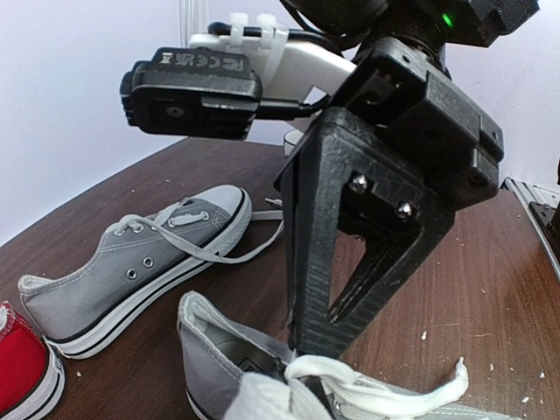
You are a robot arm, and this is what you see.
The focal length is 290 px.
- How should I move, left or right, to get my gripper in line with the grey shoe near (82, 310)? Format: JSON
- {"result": "left"}
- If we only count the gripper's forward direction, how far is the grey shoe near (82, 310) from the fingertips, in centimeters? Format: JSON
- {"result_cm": 6.2}
